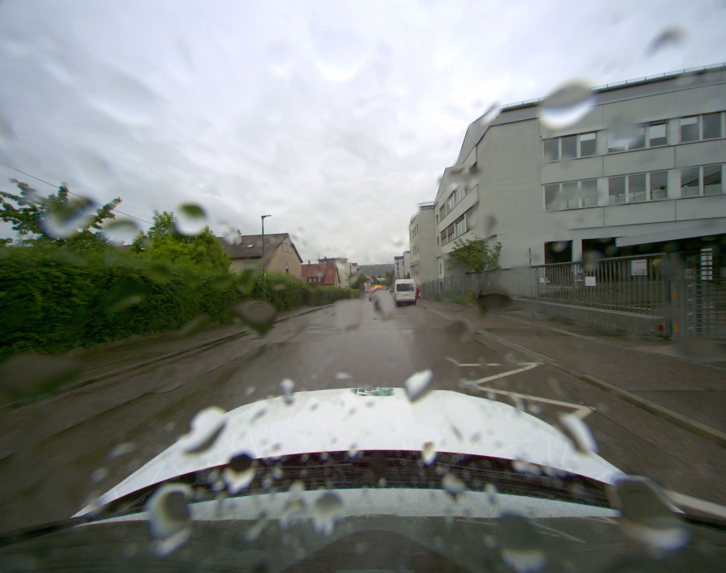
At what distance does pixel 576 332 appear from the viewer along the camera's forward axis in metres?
8.23

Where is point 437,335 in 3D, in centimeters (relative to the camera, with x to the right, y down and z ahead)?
(208, 150, 818)

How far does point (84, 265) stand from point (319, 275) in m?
61.2

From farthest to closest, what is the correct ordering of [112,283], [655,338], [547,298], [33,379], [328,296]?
[328,296] > [547,298] > [112,283] > [655,338] > [33,379]

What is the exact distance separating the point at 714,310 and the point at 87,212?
17249 millimetres

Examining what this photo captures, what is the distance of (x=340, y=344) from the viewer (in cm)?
734

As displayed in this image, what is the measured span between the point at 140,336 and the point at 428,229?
41274 millimetres

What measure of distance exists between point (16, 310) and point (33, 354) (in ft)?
3.37

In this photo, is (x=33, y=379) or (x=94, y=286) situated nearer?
(x=33, y=379)

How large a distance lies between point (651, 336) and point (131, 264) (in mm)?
14407

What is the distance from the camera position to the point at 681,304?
5960mm

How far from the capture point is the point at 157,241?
12.3 m

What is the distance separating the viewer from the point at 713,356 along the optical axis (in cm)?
512

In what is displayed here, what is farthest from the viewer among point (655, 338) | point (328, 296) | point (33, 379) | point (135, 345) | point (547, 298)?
point (328, 296)

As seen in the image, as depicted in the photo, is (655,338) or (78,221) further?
(78,221)

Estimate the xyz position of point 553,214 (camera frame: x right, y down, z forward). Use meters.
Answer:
(12.98, -4.88, 19.03)

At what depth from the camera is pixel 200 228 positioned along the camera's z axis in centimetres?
1360

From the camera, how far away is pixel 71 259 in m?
6.44

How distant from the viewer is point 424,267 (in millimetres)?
45002

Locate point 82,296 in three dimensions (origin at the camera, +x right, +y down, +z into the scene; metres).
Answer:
(-6.83, 0.29, 6.49)

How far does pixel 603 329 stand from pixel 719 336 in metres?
2.87

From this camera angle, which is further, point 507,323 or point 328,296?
point 328,296

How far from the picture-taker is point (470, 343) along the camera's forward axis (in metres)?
7.06
